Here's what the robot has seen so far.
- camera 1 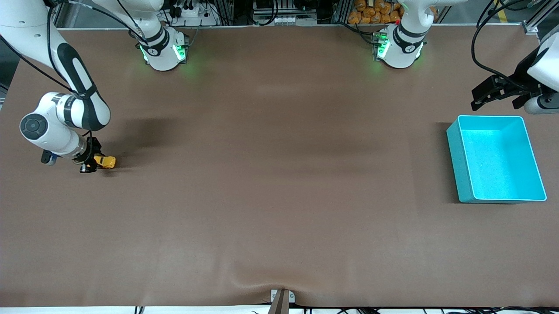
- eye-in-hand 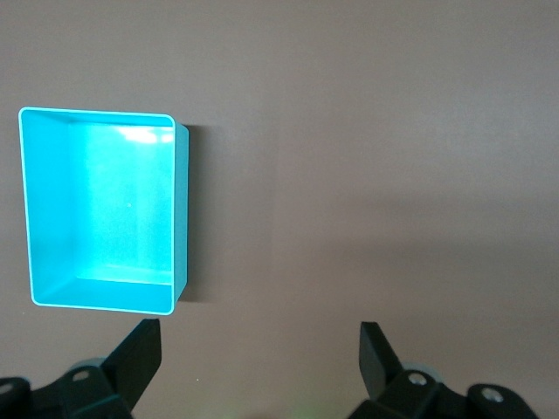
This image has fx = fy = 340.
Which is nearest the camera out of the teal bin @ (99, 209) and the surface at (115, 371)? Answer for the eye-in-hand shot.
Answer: The surface at (115, 371)
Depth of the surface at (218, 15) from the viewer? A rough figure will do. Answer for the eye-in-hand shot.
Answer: 57 cm
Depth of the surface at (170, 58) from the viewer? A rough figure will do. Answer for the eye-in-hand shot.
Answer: 58 cm
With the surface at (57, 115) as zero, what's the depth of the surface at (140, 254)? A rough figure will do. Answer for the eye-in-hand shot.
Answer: 9 cm
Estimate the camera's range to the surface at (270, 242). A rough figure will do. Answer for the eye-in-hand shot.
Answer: 63 cm
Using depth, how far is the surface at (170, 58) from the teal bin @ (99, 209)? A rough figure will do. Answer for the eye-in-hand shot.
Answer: 31 cm
